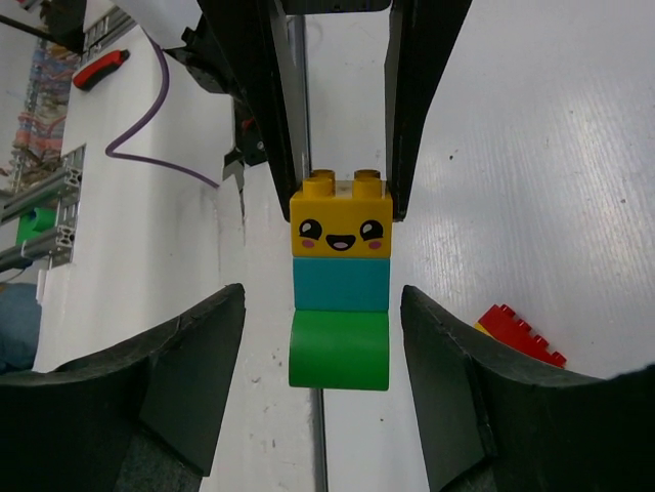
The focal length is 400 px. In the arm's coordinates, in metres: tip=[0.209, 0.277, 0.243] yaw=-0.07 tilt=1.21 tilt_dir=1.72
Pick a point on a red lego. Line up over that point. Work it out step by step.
Red lego: at (508, 330)
Spot straight below the gripper: (321, 294)
Gap right in the image ~ 0.035 m
Gap up in the image ~ -0.003 m
Image right, in the arm's axes = (cos(yaw), sin(yaw)) = (cos(-0.07), sin(-0.07)) = (0.998, -0.070)
Image up, in the arm's axes = (-sin(yaw), cos(yaw)) = (0.070, 0.998)
Move = gap right * image right + gap up * image up = 0.035 * (0.998, -0.070) + (-0.003) * (0.070, 0.998) = (0.035, -0.005) m
Target = tip + move = (0.209, 0.277) + (0.035, -0.005) = (0.244, 0.272) m
Distance to move = sqrt(0.035**2 + (-0.005)**2) = 0.035 m
Lined up before moving (within 0.02 m)? 0.035 >= 0.02, so no
